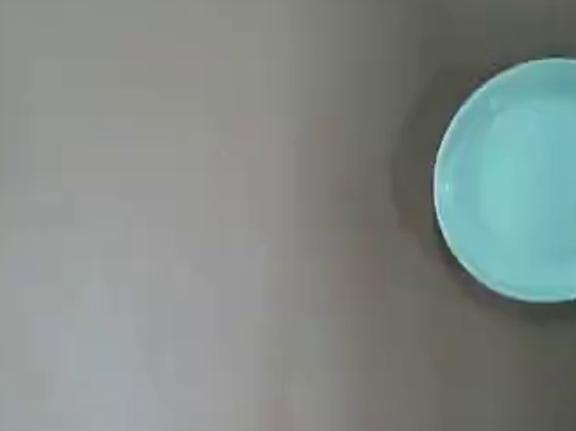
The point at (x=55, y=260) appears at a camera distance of 58.1 centimeters.
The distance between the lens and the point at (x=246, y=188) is 58.9 centimeters.
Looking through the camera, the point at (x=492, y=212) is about 59.1 centimeters away.
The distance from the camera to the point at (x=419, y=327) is 59.8 centimeters.
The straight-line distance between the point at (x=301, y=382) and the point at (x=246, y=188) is 17.6 centimeters.
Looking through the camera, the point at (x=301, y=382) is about 59.2 centimeters away.
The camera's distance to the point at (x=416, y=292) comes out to 59.8 centimeters.
